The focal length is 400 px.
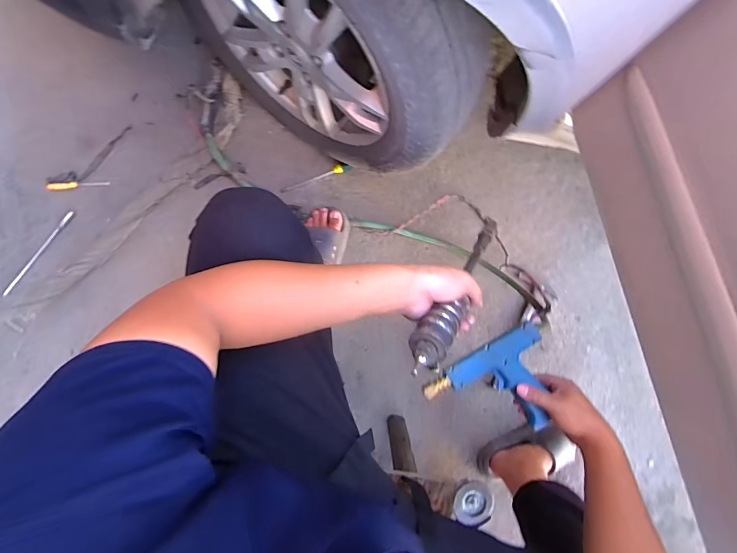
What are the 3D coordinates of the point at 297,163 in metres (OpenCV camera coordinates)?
(-0.177, -0.282, 0.984)

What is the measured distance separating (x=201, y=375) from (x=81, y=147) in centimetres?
89.6

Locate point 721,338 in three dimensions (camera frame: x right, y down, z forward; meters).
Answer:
(0.449, 0.078, 0.502)

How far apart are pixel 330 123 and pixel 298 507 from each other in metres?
0.74

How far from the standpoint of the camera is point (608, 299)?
1.06 meters

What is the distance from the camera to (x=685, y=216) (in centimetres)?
51.4

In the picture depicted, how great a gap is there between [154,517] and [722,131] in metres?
0.67

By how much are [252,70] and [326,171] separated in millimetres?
270

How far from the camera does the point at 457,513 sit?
87.6cm

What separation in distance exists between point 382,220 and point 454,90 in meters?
0.44

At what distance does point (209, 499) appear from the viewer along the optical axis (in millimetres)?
218

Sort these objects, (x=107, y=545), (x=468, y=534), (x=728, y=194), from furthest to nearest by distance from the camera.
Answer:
(x=468, y=534), (x=728, y=194), (x=107, y=545)

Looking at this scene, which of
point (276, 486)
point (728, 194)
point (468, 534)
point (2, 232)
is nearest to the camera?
point (276, 486)

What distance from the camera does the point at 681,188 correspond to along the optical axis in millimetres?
515

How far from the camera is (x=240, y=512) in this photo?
0.756 ft

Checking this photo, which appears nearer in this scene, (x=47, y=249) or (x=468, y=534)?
(x=468, y=534)

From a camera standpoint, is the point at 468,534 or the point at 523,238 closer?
the point at 468,534

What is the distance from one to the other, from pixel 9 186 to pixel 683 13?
1.23 metres

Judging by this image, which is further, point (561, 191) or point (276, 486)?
point (561, 191)

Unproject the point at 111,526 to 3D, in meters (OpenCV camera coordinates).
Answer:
(-0.107, 0.104, 0.164)

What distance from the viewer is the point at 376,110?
2.224 ft

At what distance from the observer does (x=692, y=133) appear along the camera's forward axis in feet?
1.70

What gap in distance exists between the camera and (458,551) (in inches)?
21.33
